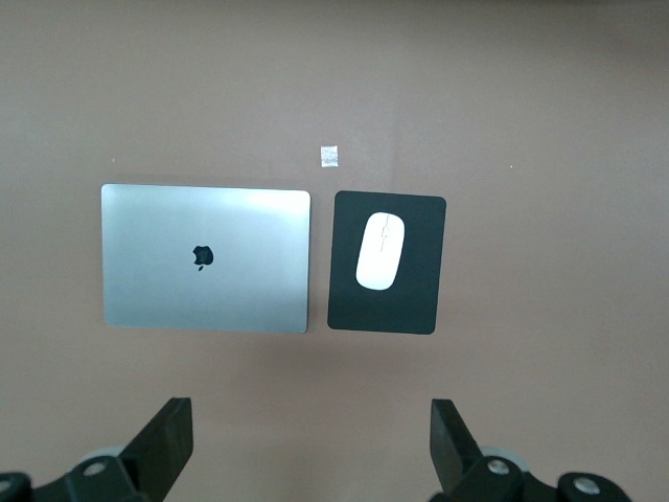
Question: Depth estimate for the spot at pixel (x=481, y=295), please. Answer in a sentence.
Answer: The spot at pixel (x=481, y=295) has a depth from the camera of 611 millimeters.

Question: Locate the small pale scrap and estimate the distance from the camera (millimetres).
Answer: (x=331, y=156), 588 millimeters

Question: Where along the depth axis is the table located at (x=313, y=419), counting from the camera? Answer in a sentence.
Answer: The distance between the lens and the table located at (x=313, y=419) is 634 millimeters.

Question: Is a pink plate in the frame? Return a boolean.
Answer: False

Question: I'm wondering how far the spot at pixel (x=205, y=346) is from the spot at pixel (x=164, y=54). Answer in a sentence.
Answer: Measured in 3D, the distance from the spot at pixel (x=164, y=54) to the spot at pixel (x=205, y=346) is 430 millimeters.

